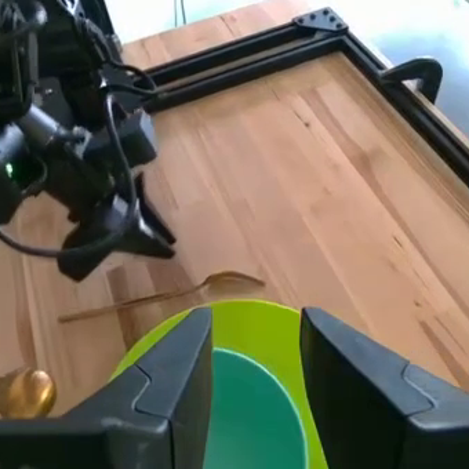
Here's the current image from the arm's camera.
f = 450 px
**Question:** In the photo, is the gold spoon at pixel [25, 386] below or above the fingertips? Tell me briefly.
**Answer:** In the photo, the gold spoon at pixel [25, 386] is below the fingertips.

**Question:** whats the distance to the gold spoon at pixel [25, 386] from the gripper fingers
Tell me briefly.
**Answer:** About 0.384 meters from the gold spoon at pixel [25, 386].

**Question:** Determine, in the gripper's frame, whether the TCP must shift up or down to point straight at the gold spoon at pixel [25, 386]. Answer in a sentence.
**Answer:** To aim directly at the gold spoon at pixel [25, 386], the end effector must shift, in its own frame, down.

